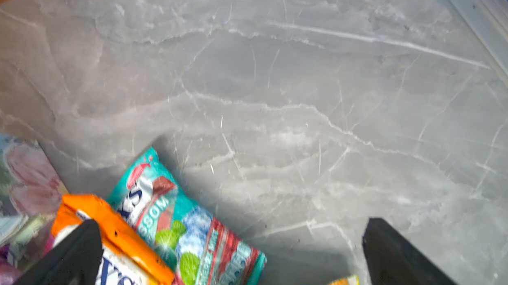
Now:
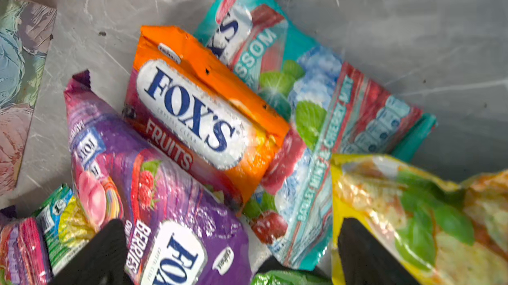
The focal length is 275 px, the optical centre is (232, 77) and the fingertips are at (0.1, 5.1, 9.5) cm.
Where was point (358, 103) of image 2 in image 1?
[221, 250]
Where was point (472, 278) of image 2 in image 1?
out of view
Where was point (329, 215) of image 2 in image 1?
out of view
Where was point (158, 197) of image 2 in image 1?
out of view
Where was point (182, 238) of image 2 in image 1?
out of view
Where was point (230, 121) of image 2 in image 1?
[132, 275]
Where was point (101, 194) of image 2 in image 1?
out of view
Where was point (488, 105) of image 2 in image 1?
[300, 239]
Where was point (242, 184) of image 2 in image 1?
out of view
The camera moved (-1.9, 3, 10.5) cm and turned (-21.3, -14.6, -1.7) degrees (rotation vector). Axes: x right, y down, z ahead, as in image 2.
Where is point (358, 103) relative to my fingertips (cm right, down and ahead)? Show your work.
In image 1: (221, 250)
Lens distortion: small
Without the rotation = (221, 250) rotated by (21.3, 14.6, 1.7) degrees = (286, 132)
Disparity in x = 286 - 358 = -72 px
Pixels from centre = 286 - 232 = 54 px
Depth = (focal length * move right - pixels from centre * move ahead) / disparity = (275 * (-1.9) - 54 * 10.5) / (-72) = (-522.5 - 567) / (-72) = -1089.5 / (-72) = 15.1 cm
Right of the camera = (x - centre x) * depth / focal length = (358 - 232) * 15.1 / 275 = 6.9 cm
Down from the camera = (y - centre y) * depth / focal length = (103 - 77) * 15.1 / 275 = 1.4 cm
From the fingertips = (right, down, depth) - fingertips = (6.9, 1.4, 15.1) - (0.1, 5.1, 9.5) = (6.8, -3.7, 5.6) cm
Would closing now pinch that exact spot? no
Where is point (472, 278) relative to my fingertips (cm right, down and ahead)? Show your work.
In image 1: out of view, so can't triangulate
Depth by eye ≈ 10.9 cm
Right of the camera ≈ 9.5 cm
Down from the camera ≈ 7.5 cm
From the fingertips = (right, down, depth) - fingertips = (9.5, 7.5, 10.9) - (0.1, 5.1, 9.5) = (9.4, 2.4, 1.4) cm
Would closing now pinch that exact spot? no
